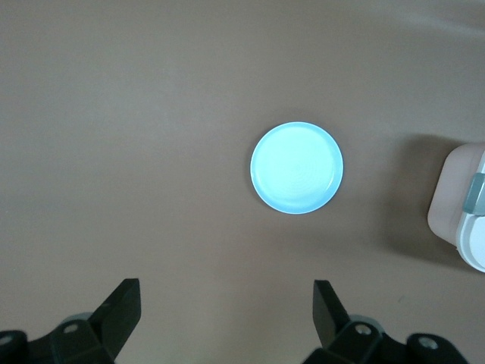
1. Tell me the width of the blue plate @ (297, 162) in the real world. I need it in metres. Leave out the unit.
0.187
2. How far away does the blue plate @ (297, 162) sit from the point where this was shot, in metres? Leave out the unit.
0.605
